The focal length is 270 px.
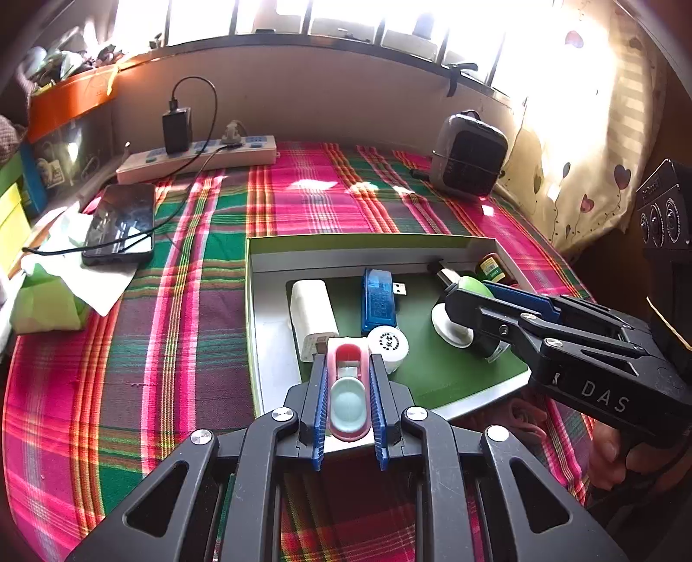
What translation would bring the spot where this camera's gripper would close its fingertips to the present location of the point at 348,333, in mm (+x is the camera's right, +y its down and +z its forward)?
(3, -7, 52)

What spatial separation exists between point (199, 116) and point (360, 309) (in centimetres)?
48.8

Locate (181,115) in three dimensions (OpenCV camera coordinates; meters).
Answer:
(-0.230, -0.250, 0.258)

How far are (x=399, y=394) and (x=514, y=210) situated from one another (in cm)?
50.7

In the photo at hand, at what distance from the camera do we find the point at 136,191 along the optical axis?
23.6 centimetres

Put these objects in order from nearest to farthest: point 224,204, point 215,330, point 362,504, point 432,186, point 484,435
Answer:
point 484,435 → point 362,504 → point 215,330 → point 224,204 → point 432,186

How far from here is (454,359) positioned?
0.182m

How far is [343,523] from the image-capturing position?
103mm

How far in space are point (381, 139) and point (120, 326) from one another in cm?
54.5

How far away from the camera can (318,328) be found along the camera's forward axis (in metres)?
0.141

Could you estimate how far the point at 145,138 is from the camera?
35.8 cm

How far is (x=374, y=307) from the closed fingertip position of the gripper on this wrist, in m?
0.061

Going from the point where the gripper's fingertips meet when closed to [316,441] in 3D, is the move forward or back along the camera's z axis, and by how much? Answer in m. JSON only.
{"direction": "back", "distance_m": 0.058}

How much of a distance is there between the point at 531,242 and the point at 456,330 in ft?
0.961

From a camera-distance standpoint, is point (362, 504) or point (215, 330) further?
point (215, 330)

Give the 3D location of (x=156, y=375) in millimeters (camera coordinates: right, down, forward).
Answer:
(-121, 53, 134)

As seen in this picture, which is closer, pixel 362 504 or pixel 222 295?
pixel 362 504

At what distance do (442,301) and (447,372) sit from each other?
2.19 inches

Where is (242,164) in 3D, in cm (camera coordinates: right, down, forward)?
(-14.7, -18.5, 32.9)

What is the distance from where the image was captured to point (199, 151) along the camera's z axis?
30.4 centimetres

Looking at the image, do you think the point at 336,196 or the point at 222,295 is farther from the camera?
the point at 336,196

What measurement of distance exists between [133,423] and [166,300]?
97 mm

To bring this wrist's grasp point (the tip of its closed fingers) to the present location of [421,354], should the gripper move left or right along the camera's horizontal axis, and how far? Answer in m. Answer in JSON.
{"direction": "right", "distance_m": 0.054}

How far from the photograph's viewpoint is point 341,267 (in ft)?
0.715

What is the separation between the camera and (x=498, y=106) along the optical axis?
1.455 feet

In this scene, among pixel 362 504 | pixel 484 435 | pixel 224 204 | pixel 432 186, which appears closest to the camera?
pixel 484 435

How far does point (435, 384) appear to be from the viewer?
16.7cm
